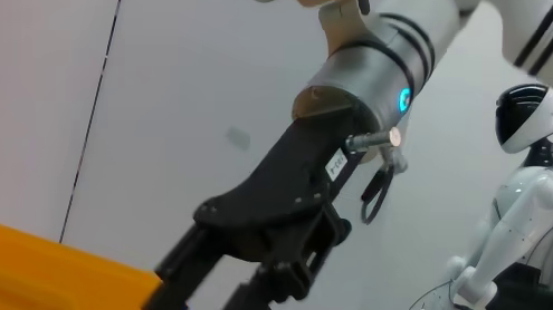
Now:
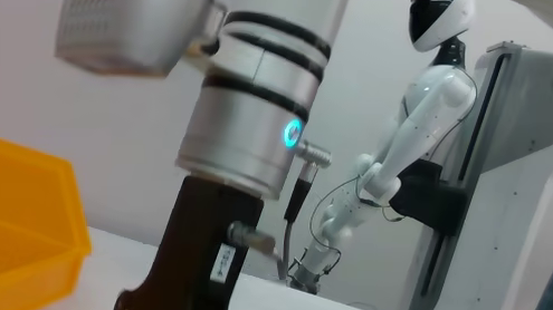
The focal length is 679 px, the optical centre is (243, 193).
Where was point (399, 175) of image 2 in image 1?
[495, 280]
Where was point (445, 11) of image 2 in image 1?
[533, 113]
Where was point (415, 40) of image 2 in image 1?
[503, 142]
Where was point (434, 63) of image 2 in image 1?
[524, 164]
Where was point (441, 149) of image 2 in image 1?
[539, 253]
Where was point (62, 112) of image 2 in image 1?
[161, 226]
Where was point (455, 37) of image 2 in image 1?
[545, 138]
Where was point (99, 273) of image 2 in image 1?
out of view
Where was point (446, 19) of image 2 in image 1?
[534, 121]
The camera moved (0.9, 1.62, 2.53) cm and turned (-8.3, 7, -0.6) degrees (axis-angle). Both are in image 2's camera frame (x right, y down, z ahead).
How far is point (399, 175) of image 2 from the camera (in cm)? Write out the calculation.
In image 1: (495, 280)
Lens distortion: small
Corrected for the turn = (495, 280) rotated by (8.3, -7, 0.6) degrees = (402, 182)
Shift in y = 182 - 175 = 7 px, too small to triangulate
Depth by eye ~ 199.4 cm
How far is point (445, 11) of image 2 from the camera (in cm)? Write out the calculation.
In image 1: (533, 113)
Lens distortion: small
Corrected for the turn = (533, 113) rotated by (8.3, -7, 0.6) degrees = (447, 19)
Shift in y = 19 - 11 = 8 px, too small to triangulate
Depth by eye ~ 199.1 cm
